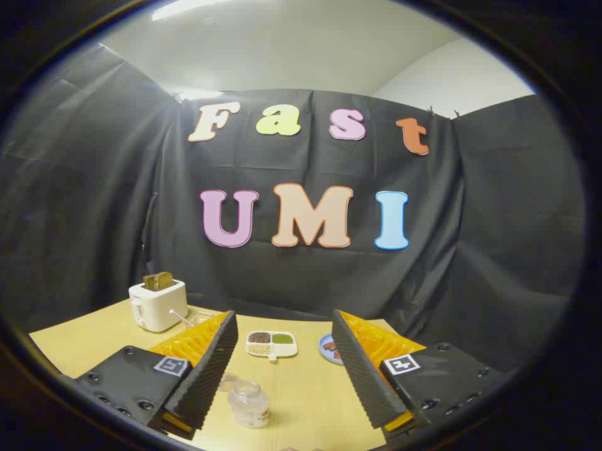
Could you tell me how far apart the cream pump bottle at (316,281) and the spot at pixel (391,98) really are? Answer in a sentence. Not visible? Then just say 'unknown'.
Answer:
unknown
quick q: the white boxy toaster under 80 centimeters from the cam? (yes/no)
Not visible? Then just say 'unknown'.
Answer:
yes
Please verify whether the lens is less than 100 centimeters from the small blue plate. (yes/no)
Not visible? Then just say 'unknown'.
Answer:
yes
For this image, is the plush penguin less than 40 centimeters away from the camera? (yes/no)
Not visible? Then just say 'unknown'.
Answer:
unknown
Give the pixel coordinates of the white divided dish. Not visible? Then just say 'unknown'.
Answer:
(271,344)
